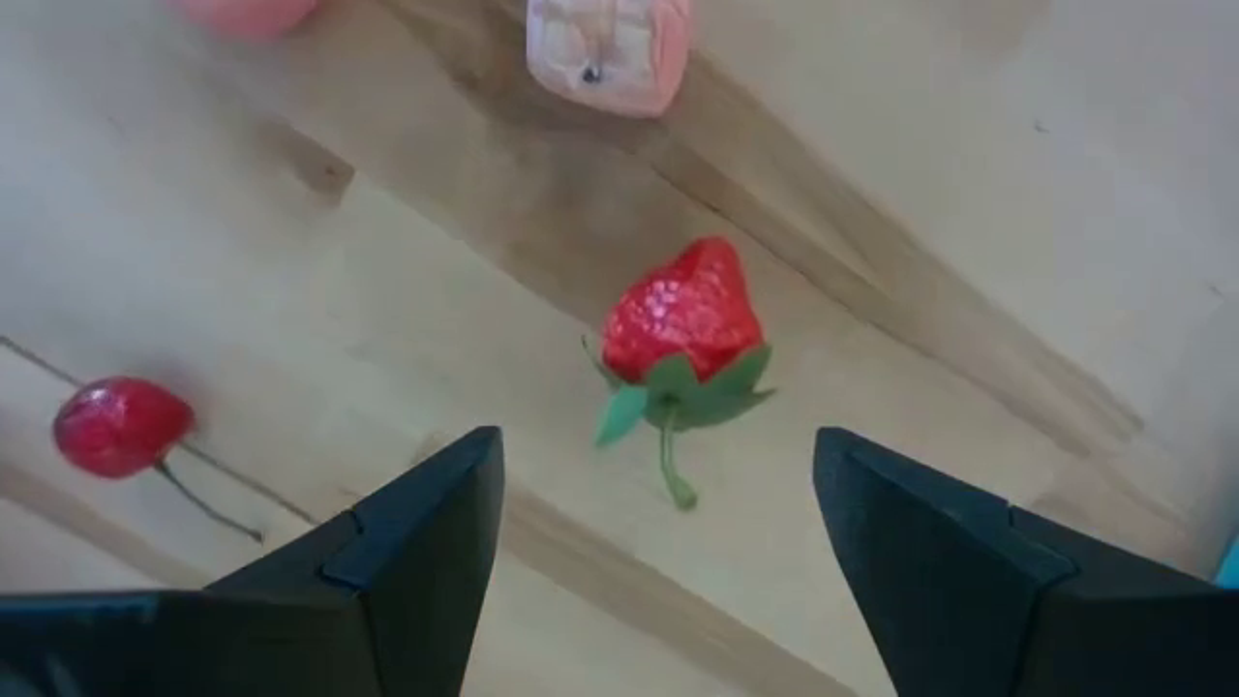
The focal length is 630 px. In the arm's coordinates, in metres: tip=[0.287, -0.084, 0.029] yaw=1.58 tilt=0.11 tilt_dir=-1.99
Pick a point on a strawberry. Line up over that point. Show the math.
Strawberry: at (676, 332)
Going straight down, the gripper lands at: (678, 426)
Error right in the picture: about -0.001 m
Error up in the picture: about 0.018 m
Picture right, in the arm's axes = (cos(yaw), sin(yaw)) = (cos(1.58), sin(1.58)) = (-0.009, 1.000)
Picture up, in the arm's axes = (-sin(yaw), cos(yaw)) = (-1.000, -0.009)
Move = error right * picture right + error up * picture up = -0.001 * (-0.009, 1.000) + 0.018 * (-1.000, -0.009) = (-0.018, -0.001) m
New position = tip + move = (0.287, -0.084) + (-0.018, -0.001) = (0.269, -0.085) m
Distance to move = sqrt((-0.018)^2 + (-0.001)^2) = 0.018 m
Already lined up (within 0.02 m)? 0.018 < 0.02, so yes
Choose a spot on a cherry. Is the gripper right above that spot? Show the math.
Cherry: at (119, 426)
Going straight down, the gripper lands at: (678, 426)
Error right in the picture: about -0.121 m
Error up in the picture: about -0.008 m
Picture right, in the arm's axes = (cos(yaw), sin(yaw)) = (cos(1.58), sin(1.58)) = (-0.009, 1.000)
Picture up, in the arm's axes = (-sin(yaw), cos(yaw)) = (-1.000, -0.009)
Move = error right * picture right + error up * picture up = -0.121 * (-0.009, 1.000) + (-0.008) * (-1.000, -0.009) = (0.009, -0.121) m
New position = tip + move = (0.287, -0.084) + (0.009, -0.121) = (0.296, -0.205) m
Distance to move = sqrt(0.009^2 + (-0.121)^2) = 0.121 m
Lined up (within 0.02 m)? 0.121 >= 0.02, so no
